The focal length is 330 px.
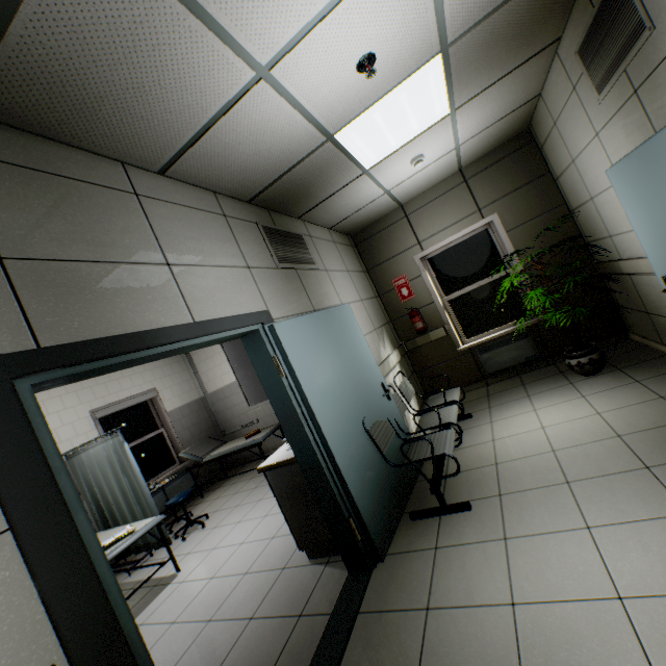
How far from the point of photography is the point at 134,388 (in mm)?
6750

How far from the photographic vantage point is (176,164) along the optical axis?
2.30 metres

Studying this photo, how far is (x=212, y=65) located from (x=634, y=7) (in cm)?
257

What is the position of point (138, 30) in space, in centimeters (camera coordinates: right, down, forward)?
(-83, -130, 143)

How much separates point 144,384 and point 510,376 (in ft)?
22.9

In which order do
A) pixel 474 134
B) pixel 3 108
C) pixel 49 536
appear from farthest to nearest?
pixel 474 134 > pixel 3 108 > pixel 49 536

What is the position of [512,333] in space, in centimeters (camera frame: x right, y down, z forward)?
(281, 1, 521)

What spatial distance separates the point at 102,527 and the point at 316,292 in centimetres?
465

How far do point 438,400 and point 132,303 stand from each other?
11.9 ft

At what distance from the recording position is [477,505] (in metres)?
2.75

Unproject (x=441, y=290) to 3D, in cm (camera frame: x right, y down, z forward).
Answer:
(185, -72, 566)

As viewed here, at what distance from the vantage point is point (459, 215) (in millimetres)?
5234

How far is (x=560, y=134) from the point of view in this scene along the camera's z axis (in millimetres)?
3865

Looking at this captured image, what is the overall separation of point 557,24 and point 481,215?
8.37 feet

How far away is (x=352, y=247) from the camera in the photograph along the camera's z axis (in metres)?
5.78

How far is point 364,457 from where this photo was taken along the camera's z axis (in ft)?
9.50

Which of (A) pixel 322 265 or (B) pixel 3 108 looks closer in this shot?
(B) pixel 3 108

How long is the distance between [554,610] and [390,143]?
3763 millimetres

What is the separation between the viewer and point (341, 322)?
3527 millimetres

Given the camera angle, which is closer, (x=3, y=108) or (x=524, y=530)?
(x=3, y=108)

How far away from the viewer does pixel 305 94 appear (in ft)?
7.25

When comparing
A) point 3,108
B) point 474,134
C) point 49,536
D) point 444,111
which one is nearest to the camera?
point 49,536

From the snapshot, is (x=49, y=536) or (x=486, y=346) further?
(x=486, y=346)
